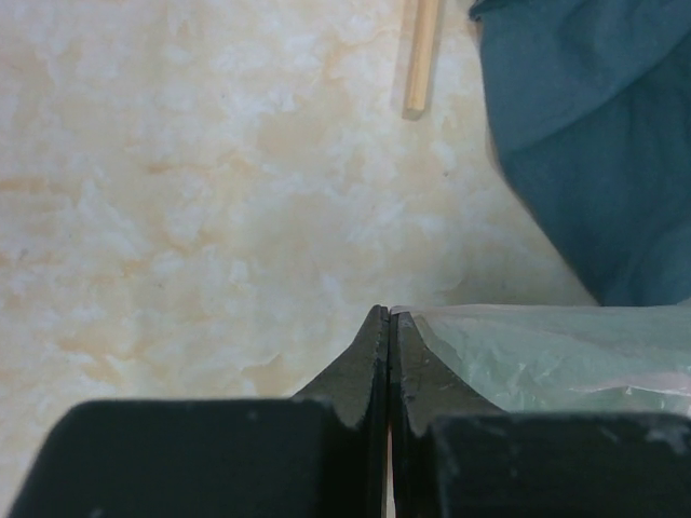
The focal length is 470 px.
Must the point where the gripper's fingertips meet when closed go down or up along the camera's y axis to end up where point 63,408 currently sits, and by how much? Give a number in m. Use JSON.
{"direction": "down", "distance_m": 0.081}

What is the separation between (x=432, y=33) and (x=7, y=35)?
297 mm

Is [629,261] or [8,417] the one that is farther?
[629,261]

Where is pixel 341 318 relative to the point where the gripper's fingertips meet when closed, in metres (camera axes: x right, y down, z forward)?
(-0.017, 0.025, 0.199)

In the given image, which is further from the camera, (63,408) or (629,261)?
(629,261)

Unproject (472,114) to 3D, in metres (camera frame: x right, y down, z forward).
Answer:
(0.102, -0.116, 0.366)

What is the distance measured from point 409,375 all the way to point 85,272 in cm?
30.9

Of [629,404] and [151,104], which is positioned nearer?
[629,404]

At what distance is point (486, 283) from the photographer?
35.8 centimetres

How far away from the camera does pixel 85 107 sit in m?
0.342

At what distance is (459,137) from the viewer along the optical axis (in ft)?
1.193

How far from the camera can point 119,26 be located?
348mm

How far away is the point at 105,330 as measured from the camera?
1.095ft

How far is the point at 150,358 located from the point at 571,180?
34.7 centimetres

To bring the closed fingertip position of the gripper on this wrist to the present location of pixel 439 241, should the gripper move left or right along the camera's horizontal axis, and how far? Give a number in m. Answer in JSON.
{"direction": "right", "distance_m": 0.059}

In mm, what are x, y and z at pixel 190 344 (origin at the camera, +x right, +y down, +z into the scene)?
(-107, 60, 337)

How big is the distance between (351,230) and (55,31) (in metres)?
0.248

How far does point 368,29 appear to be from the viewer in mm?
363

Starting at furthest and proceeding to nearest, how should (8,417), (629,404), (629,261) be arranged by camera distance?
(629,261)
(8,417)
(629,404)

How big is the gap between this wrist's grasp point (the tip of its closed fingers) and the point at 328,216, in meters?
0.211

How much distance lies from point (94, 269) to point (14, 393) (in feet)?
0.308

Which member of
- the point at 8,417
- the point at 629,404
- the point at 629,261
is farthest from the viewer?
the point at 629,261

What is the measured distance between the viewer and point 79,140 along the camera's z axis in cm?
34.0

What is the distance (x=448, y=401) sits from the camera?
7.6 centimetres

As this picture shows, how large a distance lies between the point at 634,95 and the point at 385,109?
21.6 cm

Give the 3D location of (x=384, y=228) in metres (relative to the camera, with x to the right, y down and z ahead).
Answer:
(0.031, -0.023, 0.354)

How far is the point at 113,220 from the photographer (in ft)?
1.111
